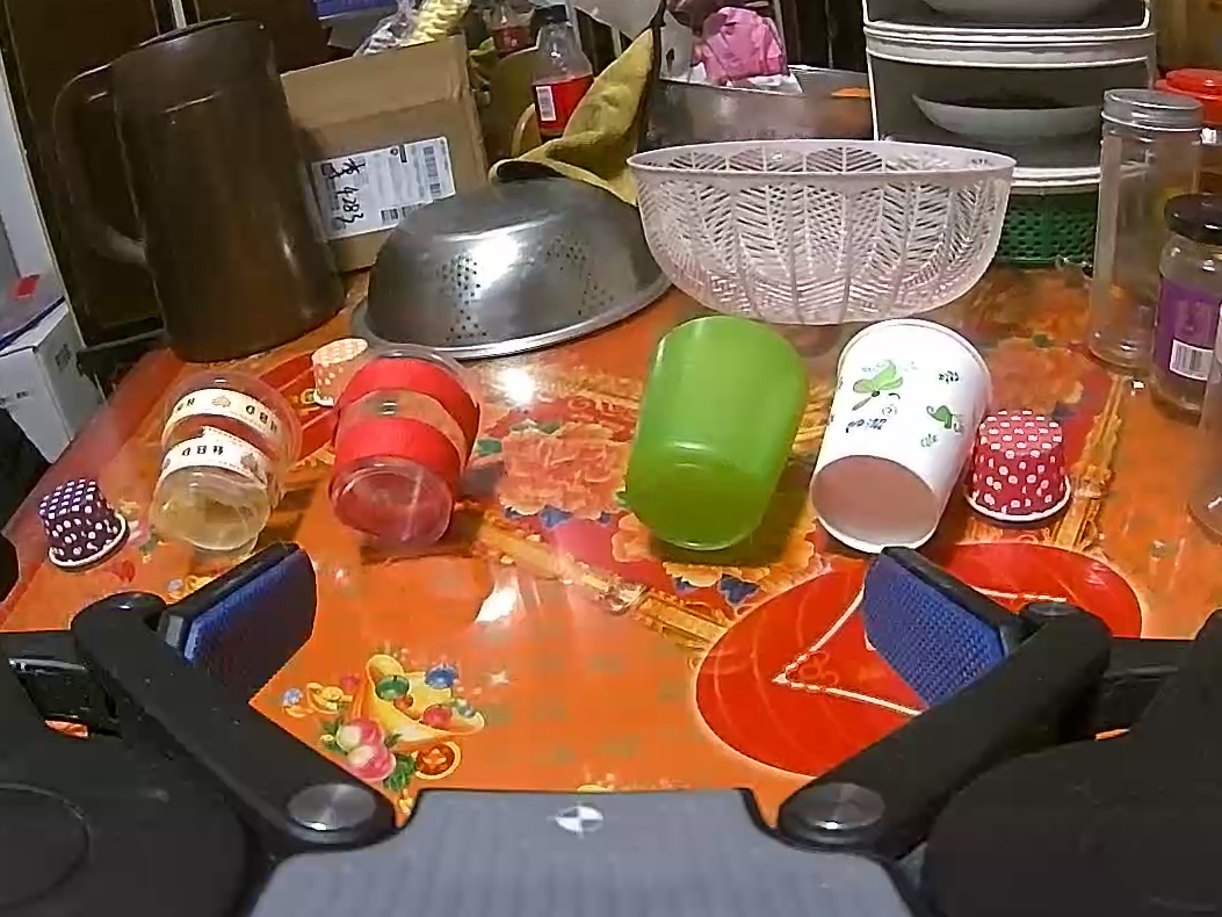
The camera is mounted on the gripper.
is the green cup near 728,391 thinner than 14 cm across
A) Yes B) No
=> A)
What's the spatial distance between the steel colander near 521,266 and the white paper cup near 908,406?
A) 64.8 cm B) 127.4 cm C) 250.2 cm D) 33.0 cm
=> D)
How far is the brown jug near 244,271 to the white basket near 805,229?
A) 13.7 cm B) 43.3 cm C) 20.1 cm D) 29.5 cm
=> B)
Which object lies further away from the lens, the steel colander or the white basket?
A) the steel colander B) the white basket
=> A)
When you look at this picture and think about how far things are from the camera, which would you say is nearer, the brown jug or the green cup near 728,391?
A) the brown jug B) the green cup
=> B)
